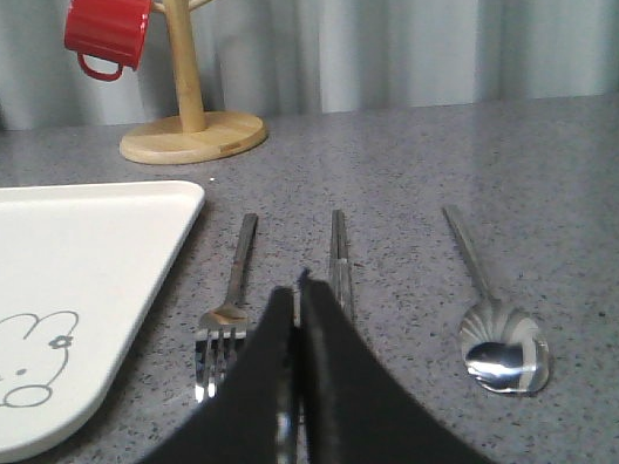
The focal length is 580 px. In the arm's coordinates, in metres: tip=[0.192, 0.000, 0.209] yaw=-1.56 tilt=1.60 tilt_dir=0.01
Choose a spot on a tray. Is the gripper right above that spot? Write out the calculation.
Tray: at (36, 253)
Going straight down, the gripper lands: below the image
Error right in the image ≈ -0.182 m
Error up in the image ≈ 0.245 m
Image right, in the arm's axes = (cos(yaw), sin(yaw)) = (cos(-1.56), sin(-1.56)) = (0.011, -1.000)
Image up, in the arm's axes = (-sin(yaw), cos(yaw)) = (1.000, 0.011)
Move = error right × image right + error up × image up = -0.182 × (0.011, -1.000) + 0.245 × (1.000, 0.011) = (0.243, 0.185) m
Goal = tip + move = (0.192, 0.000) + (0.243, 0.185) = (0.435, 0.185) m
Distance to move = √(0.243² + 0.185²) = 0.305 m
Lined up (within 0.02 m)? 0.305 ≥ 0.02, so no
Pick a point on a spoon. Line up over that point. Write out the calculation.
Spoon: at (495, 334)
Going straight down, the gripper lands: below the image
Error right in the image ≈ 0.081 m
Error up in the image ≈ 0.130 m
Image right, in the arm's axes = (cos(yaw), sin(yaw)) = (cos(-1.56), sin(-1.56)) = (0.011, -1.000)
Image up, in the arm's axes = (-sin(yaw), cos(yaw)) = (1.000, 0.011)
Move = error right × image right + error up × image up = 0.081 × (0.011, -1.000) + 0.130 × (1.000, 0.011) = (0.131, -0.080) m
Goal = tip + move = (0.192, 0.000) + (0.131, -0.080) = (0.323, -0.080) m
Distance to move = √(0.131² + (-0.080)²) = 0.153 m
Lined up already (within 0.02 m)? 0.153 ≥ 0.02, so no
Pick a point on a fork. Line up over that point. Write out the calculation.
Fork: at (231, 294)
Going straight down, the gripper lands: below the image
Error right in the image ≈ -0.046 m
Error up in the image ≈ 0.180 m
Image right, in the arm's axes = (cos(yaw), sin(yaw)) = (cos(-1.56), sin(-1.56)) = (0.011, -1.000)
Image up, in the arm's axes = (-sin(yaw), cos(yaw)) = (1.000, 0.011)
Move = error right × image right + error up × image up = -0.046 × (0.011, -1.000) + 0.180 × (1.000, 0.011) = (0.179, 0.048) m
Goal = tip + move = (0.192, 0.000) + (0.179, 0.048) = (0.371, 0.048) m
Distance to move = √(0.179² + 0.048²) = 0.185 m
Lined up already (within 0.02 m)? 0.185 ≥ 0.02, so no
